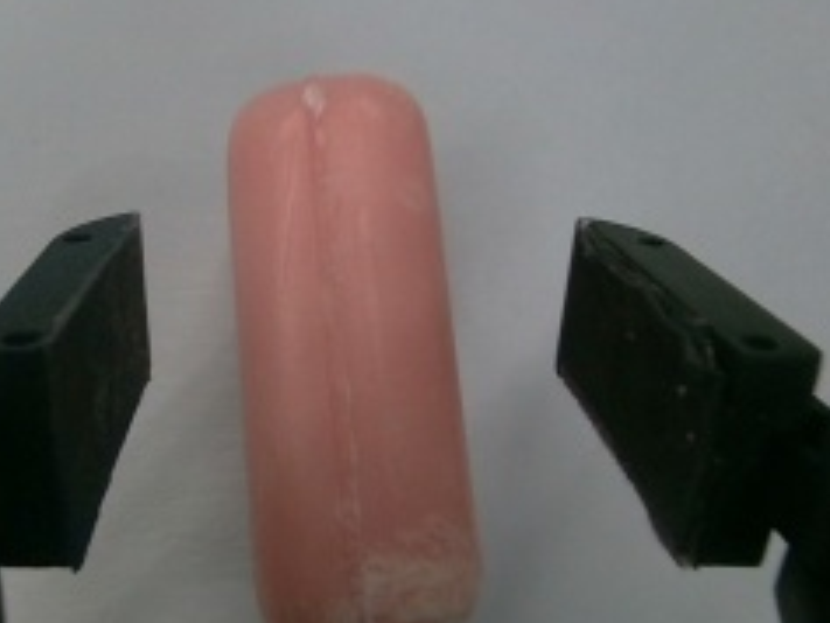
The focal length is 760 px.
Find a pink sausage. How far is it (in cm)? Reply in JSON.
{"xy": [351, 372], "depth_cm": 9.8}
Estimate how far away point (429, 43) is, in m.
0.164
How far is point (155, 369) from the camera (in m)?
0.151
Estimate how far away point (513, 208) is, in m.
0.158
